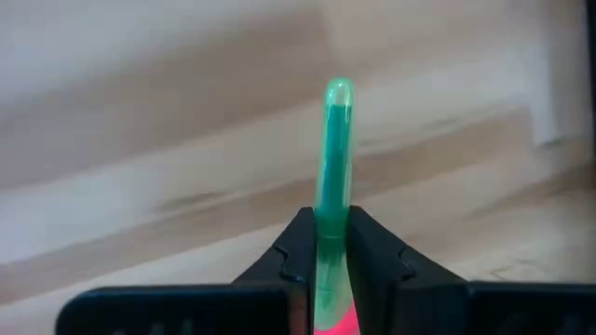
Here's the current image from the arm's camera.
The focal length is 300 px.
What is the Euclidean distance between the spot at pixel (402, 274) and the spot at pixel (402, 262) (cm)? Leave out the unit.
0.5

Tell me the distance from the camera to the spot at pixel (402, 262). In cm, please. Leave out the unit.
6.5

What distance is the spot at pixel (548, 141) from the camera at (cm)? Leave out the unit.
12.9

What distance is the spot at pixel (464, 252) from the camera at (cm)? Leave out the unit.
13.8

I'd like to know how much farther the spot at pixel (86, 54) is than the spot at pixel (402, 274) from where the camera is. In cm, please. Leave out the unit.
4.6

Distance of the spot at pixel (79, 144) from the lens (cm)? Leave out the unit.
11.2

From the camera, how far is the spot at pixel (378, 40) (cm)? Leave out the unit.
11.4

